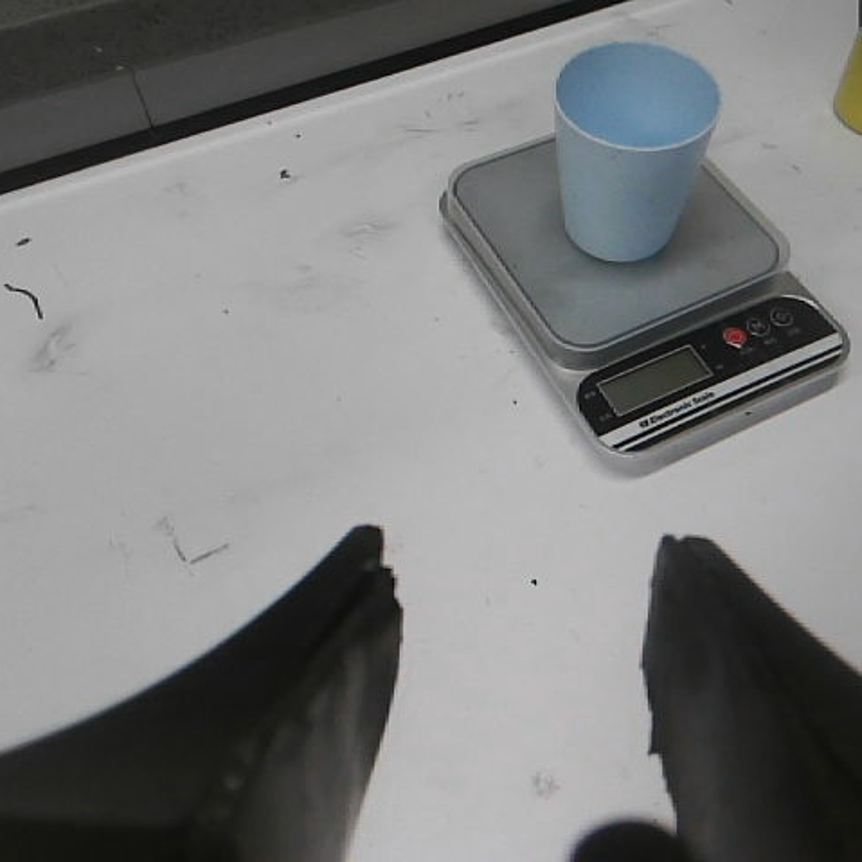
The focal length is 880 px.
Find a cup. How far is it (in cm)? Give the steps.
Pixel: (637, 105)
Edge pixels: (637, 42), (637, 260)
Apparent span = 260 - 42 = 218 px
Actual span ≈ 10.1 cm
Depth = focal length × actual span / apparent span = 880 × 10.1 / 218 = 40.8 cm
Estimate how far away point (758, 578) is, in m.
0.39
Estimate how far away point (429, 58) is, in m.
0.61
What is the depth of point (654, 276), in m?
0.44
